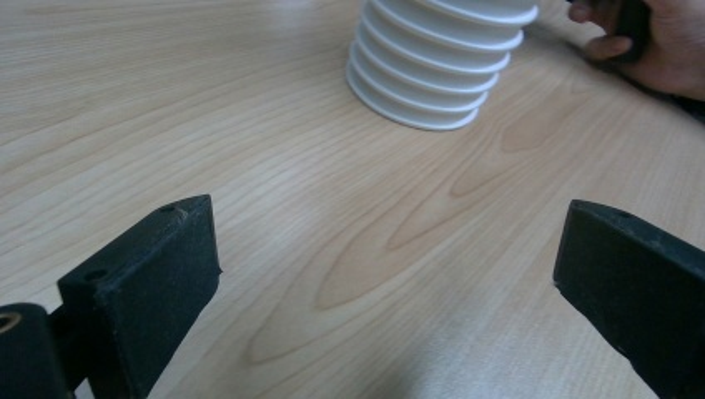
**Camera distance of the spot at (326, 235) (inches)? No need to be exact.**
approximately 6 in

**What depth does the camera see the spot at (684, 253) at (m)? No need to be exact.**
approximately 0.06 m

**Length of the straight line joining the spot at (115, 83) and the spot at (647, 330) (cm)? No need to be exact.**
approximately 22 cm

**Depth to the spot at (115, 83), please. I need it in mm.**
approximately 173 mm

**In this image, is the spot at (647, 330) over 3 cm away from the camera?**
yes

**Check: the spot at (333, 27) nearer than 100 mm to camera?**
no

